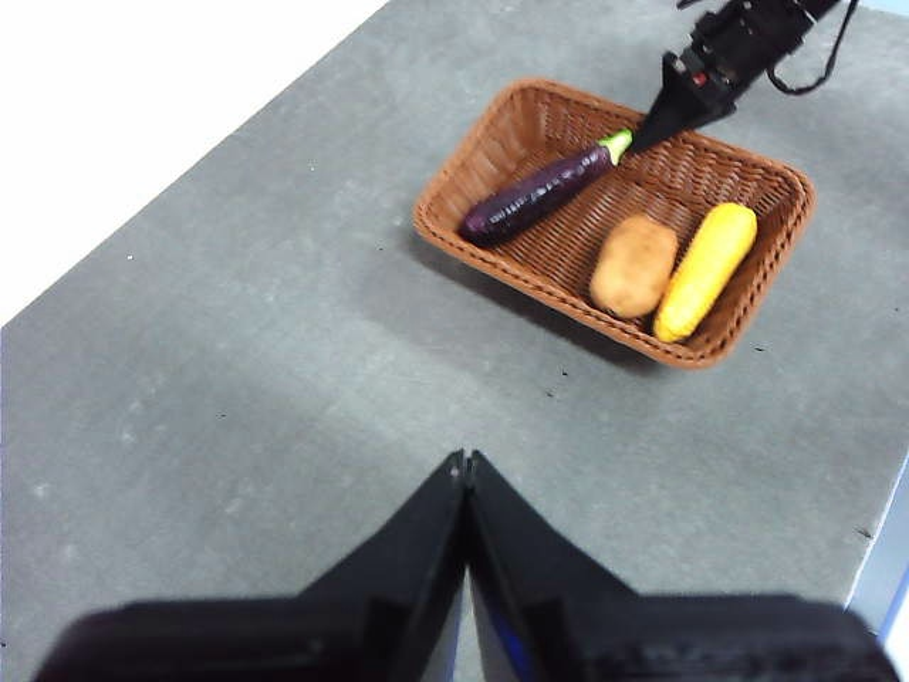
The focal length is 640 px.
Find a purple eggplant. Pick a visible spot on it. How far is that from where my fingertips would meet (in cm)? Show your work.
Where the fingertips would meet: at (464, 472), depth ≈ 13.3 cm
Purple eggplant: at (540, 195), depth ≈ 58.6 cm
Ahead = object depth − fingertip depth = 58.6 − 13.3 = 45.3 cm
Right of the fingertips ≈ 6.8 cm
Down from the fingertips ≈ -16.1 cm
Distance = √(ahead² + right² + down²) = √(45.3² + 6.8² + (-16.1)²) = 48.6 cm
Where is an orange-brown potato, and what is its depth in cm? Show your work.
Position in the image: (634, 266)
Edges: (598, 253), (667, 279)
Size in the image = √((667 − 598)² + (279 − 253)²) = 74 px
Real size ≈ 6.2 cm
Depth = focal length × real size ÷ size in the image = 640 × 6.2 ÷ 74 = 53.6 cm
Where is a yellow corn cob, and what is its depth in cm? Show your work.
Position in the image: (705, 269)
Edges: (680, 260), (724, 286)
Size in the image = √((724 − 680)² + (286 − 260)²) = 51 px
Real size ≈ 4.1 cm
Depth = focal length × real size ÷ size in the image = 640 × 4.1 ÷ 51 = 51.5 cm
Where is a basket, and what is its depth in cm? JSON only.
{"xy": [502, 131], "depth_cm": 63.9}
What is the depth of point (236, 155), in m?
0.791
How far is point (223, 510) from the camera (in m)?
0.538
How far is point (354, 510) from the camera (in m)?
0.523
